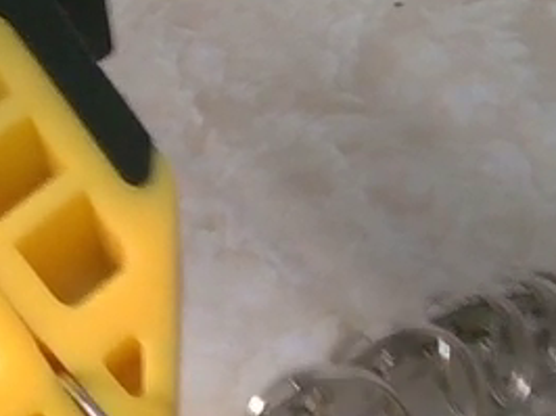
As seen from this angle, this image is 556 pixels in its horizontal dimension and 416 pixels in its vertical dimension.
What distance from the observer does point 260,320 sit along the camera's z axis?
1.215ft

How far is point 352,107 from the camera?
452 mm

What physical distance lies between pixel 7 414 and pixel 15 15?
0.155ft

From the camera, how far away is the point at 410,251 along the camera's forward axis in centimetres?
38.2

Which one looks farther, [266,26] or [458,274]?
[266,26]

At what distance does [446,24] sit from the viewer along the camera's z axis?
48.2cm

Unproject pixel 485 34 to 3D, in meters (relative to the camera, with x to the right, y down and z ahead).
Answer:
(0.112, -0.093, 0.471)

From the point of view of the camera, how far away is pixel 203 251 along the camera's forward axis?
1.326 ft

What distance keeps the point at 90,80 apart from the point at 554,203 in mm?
322

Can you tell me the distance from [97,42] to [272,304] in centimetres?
23.0

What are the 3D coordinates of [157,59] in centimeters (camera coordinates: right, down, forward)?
(-7.5, -9.1, 51.4)

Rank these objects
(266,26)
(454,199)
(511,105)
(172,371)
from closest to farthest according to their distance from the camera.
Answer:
(172,371)
(454,199)
(511,105)
(266,26)

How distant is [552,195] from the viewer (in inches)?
15.31

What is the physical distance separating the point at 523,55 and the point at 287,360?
21.4cm

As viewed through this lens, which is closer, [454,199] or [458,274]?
[458,274]

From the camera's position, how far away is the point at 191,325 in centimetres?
37.5

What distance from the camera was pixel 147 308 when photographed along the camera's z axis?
0.096m

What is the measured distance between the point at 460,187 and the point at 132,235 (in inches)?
12.66

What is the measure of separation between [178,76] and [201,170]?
84 mm

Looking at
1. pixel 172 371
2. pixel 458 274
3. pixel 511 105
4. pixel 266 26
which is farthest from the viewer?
pixel 266 26

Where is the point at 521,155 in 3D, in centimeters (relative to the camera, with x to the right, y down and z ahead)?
(11.5, -2.4, 40.8)

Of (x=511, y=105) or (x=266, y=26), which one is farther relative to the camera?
(x=266, y=26)

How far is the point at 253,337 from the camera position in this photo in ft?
1.198
